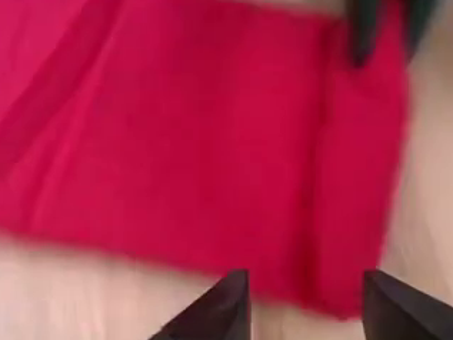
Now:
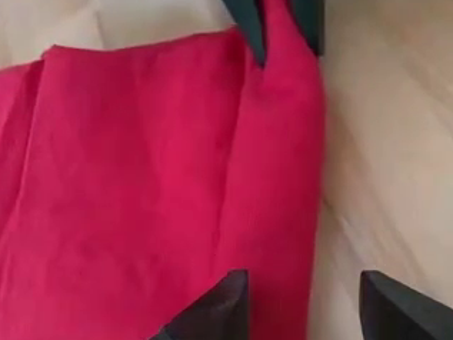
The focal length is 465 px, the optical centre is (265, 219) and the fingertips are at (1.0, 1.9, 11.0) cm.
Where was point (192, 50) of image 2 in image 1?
[287, 24]
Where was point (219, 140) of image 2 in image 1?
[304, 111]
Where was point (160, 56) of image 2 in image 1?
[256, 18]
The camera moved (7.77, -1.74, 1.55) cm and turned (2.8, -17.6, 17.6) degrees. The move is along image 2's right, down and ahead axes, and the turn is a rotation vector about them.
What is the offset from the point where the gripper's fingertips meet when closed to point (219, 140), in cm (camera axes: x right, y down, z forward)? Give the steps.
In image 1: (304, 111)
Lens distortion: small
Corrected for the turn = (304, 111) rotated by (-2.8, 17.6, -17.6) degrees = (419, 99)
Disparity in x = 419 - 219 = 200 px
Pixels from centre = 419 - 265 = 154 px
Depth = (focal length * move right - pixels from centre * move ahead) / disparity = (465 * 7.77 - 154 * 1.55) / 200 = (3613.05 - 238.7) / 200 = 3374.35 / 200 = 16.9 cm
Right of the camera = (x - centre x) * depth / focal length = (219 - 265) * 16.9 / 465 = -1.7 cm
Down from the camera = (y - centre y) * depth / focal length = (140 - 219) * 16.9 / 465 = -2.9 cm
From the fingertips = (right, down, depth) - fingertips = (-1.7, -2.9, 16.9) - (1.0, 1.9, 11.0) = (-2.7, -4.8, 5.9) cm
Between the fingers? no
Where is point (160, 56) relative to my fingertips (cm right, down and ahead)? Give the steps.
In image 1: (256, 18)
Lens distortion: small
Corrected for the turn = (256, 18) rotated by (-2.8, 17.6, -17.6) degrees = (340, 30)
Disparity in x = 340 - 160 = 180 px
Pixels from centre = 340 - 265 = 75 px
Depth = (focal length * move right - pixels from centre * move ahead) / disparity = (465 * 7.77 - 75 * 1.55) / 180 = (3613.05 - 116.25) / 180 = 3496.8 / 180 = 19.4 cm
Right of the camera = (x - centre x) * depth / focal length = (160 - 265) * 19.4 / 465 = -4.4 cm
Down from the camera = (y - centre y) * depth / focal length = (56 - 219) * 19.4 / 465 = -6.8 cm
From the fingertips = (right, down, depth) - fingertips = (-4.4, -6.8, 19.4) - (1.0, 1.9, 11.0) = (-5.4, -8.7, 8.4) cm
Between the fingers? no
